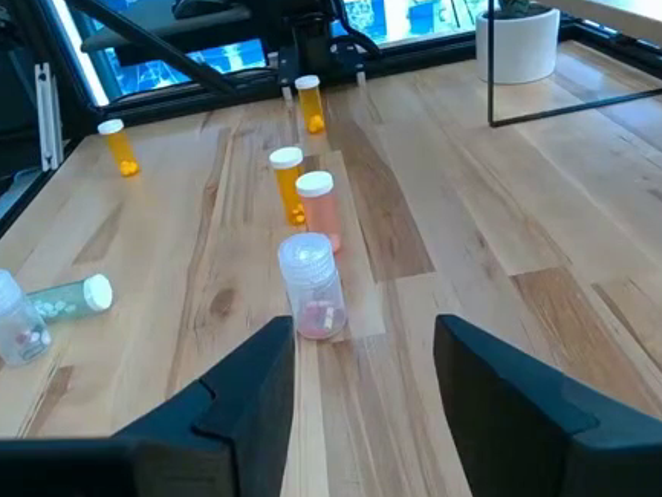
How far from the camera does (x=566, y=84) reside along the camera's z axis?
57.3 centimetres

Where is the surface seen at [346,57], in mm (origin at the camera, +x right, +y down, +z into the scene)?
(21, -270, 696)

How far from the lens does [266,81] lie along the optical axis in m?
0.709

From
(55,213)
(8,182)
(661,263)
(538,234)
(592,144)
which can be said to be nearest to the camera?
(661,263)

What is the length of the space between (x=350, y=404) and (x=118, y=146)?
0.429m

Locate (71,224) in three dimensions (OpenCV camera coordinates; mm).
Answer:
(-265, -25, 497)

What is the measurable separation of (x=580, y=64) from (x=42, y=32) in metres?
0.692

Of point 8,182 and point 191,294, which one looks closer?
point 191,294

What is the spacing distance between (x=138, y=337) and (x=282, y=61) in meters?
0.517

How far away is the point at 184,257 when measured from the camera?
0.412 meters

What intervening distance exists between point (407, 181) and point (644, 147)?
208 millimetres

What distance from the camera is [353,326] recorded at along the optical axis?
0.314 m

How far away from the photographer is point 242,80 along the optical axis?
73.2 centimetres

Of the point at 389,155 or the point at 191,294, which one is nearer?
the point at 191,294

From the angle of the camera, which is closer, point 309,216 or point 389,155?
point 309,216

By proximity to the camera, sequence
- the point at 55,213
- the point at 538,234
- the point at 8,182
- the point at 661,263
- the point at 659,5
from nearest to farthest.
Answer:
the point at 659,5, the point at 661,263, the point at 538,234, the point at 55,213, the point at 8,182

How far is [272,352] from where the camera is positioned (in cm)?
8.4

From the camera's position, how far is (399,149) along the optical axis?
0.511m

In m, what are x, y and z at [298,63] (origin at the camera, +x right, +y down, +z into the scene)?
(-0.046, -0.263, 0.701)

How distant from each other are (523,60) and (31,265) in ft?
1.888

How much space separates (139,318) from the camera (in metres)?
0.355

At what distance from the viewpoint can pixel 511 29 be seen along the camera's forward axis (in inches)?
22.40

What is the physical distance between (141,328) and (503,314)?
244 millimetres
